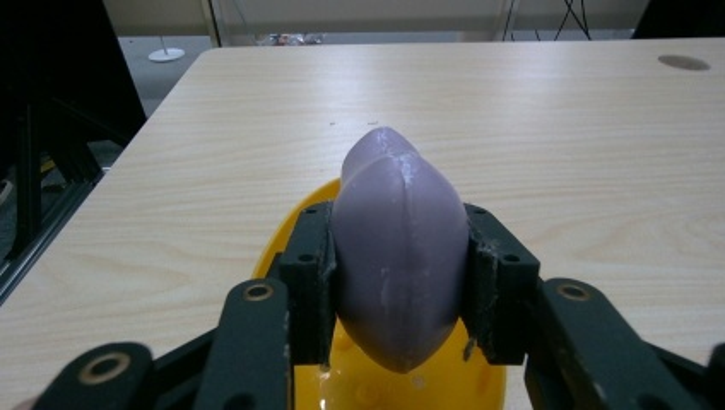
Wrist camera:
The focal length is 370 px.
Between the spot at pixel [142, 65] and the spot at pixel [224, 289], the lens is nearest to the spot at pixel [224, 289].
The camera is separated from the yellow dish at [448, 385] by 0.139 m.
From the camera's viewpoint, the closer of the spot at pixel [130, 310] and the spot at pixel [436, 28] is the spot at pixel [130, 310].
